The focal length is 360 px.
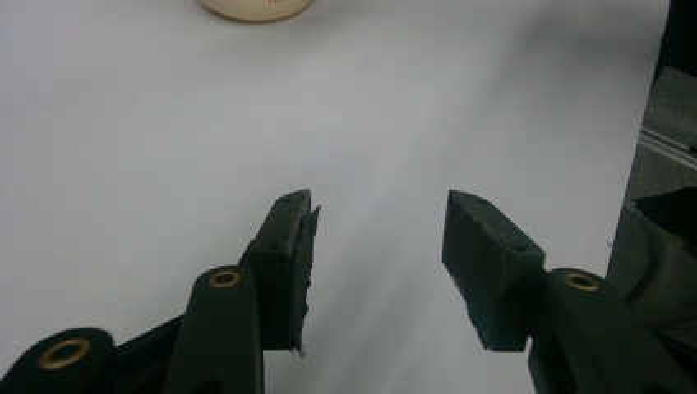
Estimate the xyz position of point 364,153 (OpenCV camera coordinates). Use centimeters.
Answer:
(1.0, -2.7, 22.2)

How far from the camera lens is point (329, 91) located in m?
0.249

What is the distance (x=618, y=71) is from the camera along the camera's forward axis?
0.289 metres

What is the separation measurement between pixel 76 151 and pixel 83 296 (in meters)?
0.090

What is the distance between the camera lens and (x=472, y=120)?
245mm

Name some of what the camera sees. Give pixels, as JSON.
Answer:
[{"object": "cream ribbed holder", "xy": [255, 7]}]

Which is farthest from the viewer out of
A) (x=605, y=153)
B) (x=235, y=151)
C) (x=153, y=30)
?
(x=153, y=30)

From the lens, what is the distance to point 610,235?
0.206 meters

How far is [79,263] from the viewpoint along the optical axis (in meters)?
0.172

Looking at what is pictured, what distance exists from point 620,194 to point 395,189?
0.144 metres

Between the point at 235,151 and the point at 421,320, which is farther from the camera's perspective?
the point at 235,151

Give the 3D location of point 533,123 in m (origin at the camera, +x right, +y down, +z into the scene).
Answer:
(0.129, -0.052, 0.249)

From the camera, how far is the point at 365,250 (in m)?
0.188

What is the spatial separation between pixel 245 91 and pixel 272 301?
0.199 meters

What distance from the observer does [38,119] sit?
0.216 meters

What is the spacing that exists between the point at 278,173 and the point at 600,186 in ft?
0.660

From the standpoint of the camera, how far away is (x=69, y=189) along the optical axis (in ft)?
0.631

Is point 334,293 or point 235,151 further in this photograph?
point 235,151
